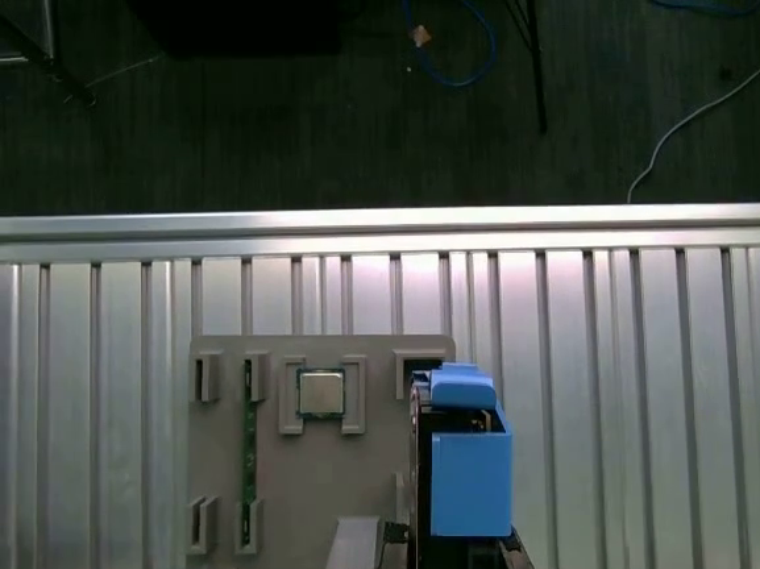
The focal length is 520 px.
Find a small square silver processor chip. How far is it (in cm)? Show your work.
Position in the image: (320, 387)
Edge pixels: (299, 393), (344, 393)
Apparent span = 344 − 299 = 45 px
True span ≈ 3.3 cm
Depth = focal length × true span / apparent span = 520 × 3.3 / 45 = 38.1 cm
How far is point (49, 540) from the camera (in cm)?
39.2
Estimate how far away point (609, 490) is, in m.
0.416
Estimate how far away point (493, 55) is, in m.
1.278
